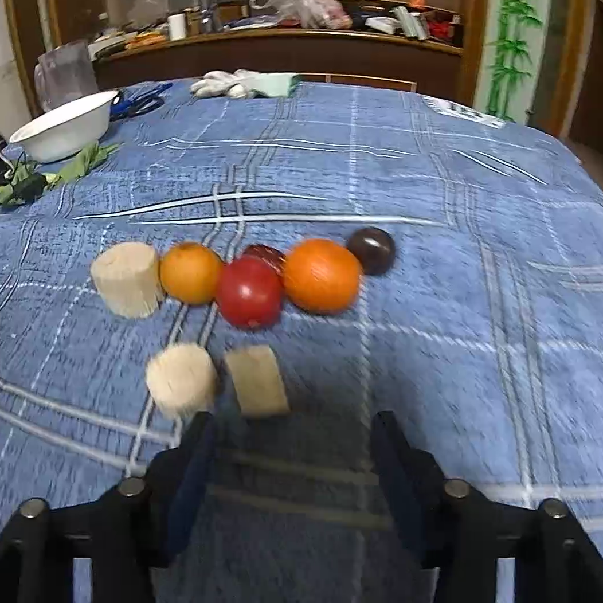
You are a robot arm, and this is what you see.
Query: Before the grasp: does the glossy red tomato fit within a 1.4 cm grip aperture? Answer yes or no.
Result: No.
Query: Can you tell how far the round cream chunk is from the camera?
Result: It's roughly 12.4 cm from the lens.
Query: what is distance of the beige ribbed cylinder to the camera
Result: That's 15.0 cm.
